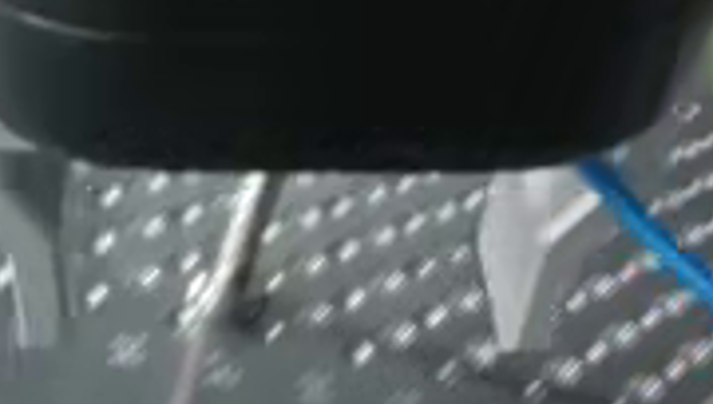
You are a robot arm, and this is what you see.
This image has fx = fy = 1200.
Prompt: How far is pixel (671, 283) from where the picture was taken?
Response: roughly 13.2 inches

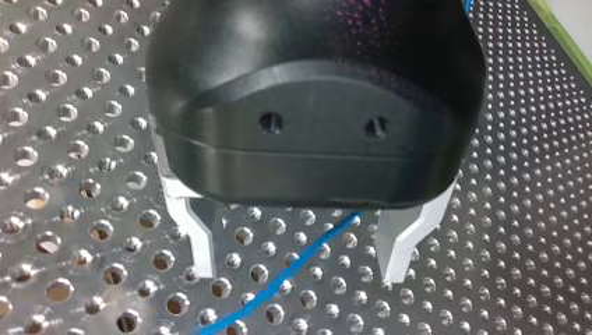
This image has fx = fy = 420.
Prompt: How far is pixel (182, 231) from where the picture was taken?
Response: roughly 7.7 inches

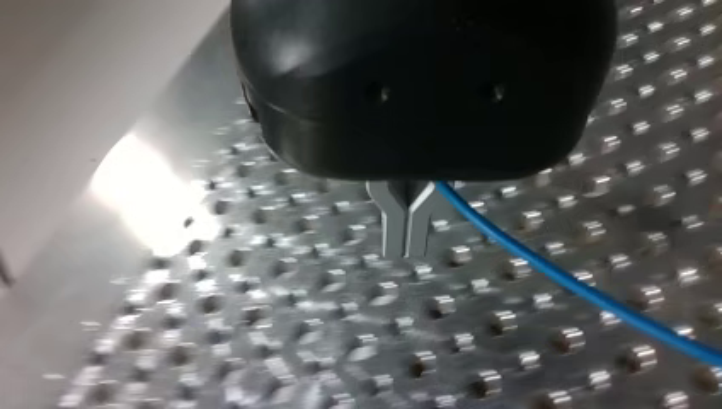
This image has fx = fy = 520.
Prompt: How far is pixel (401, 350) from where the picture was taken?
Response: roughly 6.6 inches

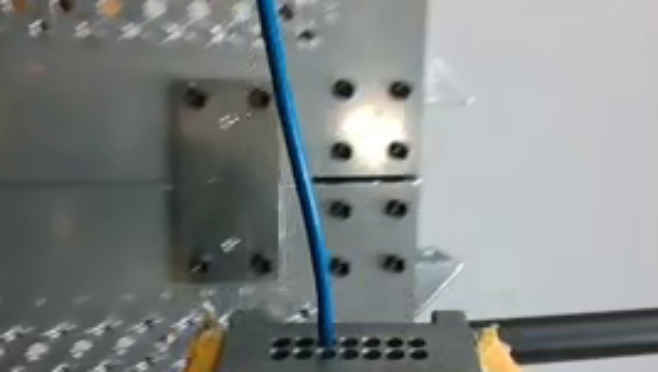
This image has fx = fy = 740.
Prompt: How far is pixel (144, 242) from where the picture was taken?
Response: roughly 14.2 inches

